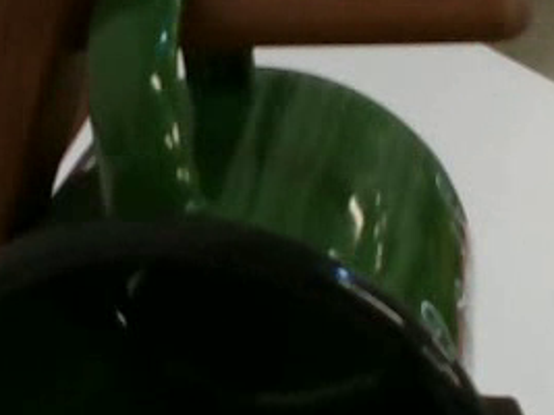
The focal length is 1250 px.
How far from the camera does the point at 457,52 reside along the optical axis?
0.771 metres

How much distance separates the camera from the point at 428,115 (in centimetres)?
71.1

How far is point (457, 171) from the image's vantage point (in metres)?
0.683

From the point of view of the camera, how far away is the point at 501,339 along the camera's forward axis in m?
0.594

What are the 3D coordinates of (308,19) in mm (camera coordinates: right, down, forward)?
(4, -24, 164)

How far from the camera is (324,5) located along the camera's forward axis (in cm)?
16.3

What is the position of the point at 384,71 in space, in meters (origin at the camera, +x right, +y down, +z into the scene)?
(0.062, -0.078, 0.725)

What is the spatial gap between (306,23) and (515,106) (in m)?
0.603

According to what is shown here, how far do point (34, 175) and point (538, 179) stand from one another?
1.780 ft

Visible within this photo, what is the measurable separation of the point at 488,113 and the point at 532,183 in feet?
0.189

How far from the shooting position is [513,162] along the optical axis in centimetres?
70.6

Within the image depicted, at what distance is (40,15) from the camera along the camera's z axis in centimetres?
17.3

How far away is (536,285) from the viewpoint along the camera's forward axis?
2.081 feet

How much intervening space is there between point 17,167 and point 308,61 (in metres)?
0.529

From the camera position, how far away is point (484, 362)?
0.580m

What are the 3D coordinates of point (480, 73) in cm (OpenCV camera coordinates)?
(12.2, -8.0, 76.3)
